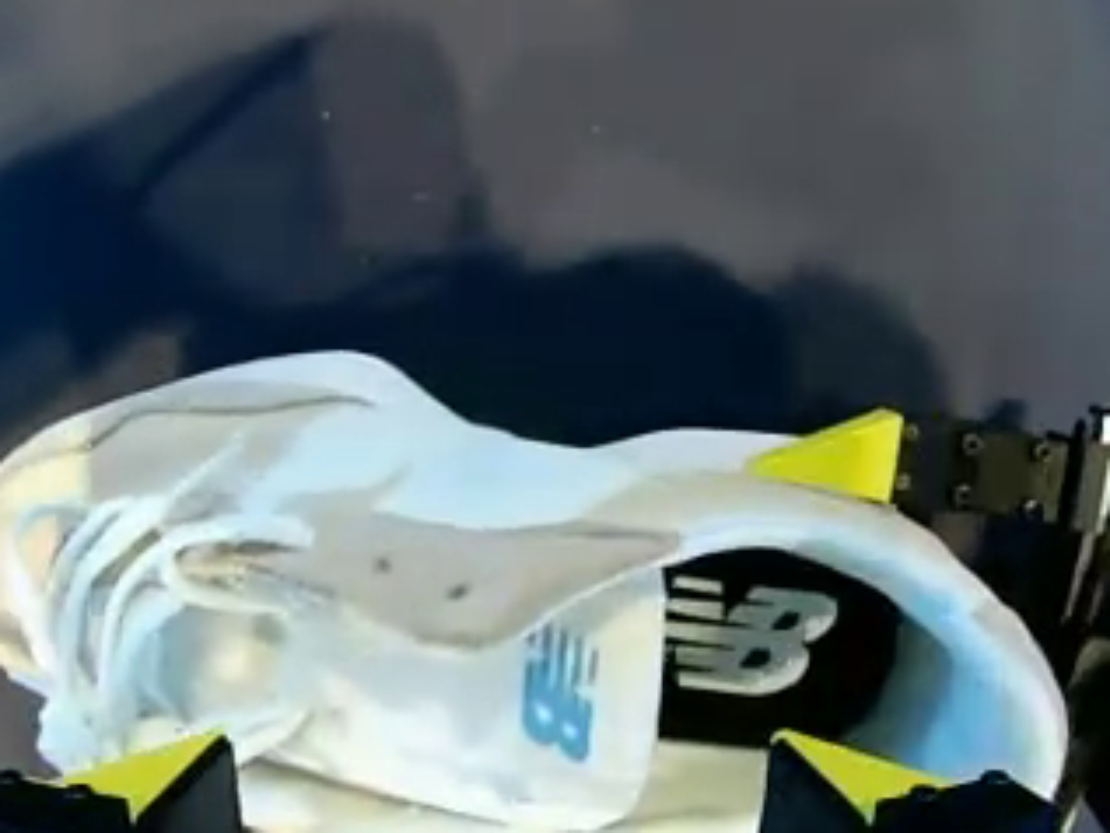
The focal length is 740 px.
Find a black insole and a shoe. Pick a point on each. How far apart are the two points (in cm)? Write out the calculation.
Black insole: pixel (779, 642), depth ~ 17.6 cm
Shoe: pixel (428, 607), depth ~ 10.9 cm
Offset across the image ~ 8.4 cm
Depth offset = 17.6 - 10.9 = 6.7 cm
Distance = sqrt(offset across the image**2 + depth offset**2) = sqrt(8.4**2 + 6.7**2) = 10.7 cm
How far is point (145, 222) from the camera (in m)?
0.21
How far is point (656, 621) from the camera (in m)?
0.12
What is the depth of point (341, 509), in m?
0.14
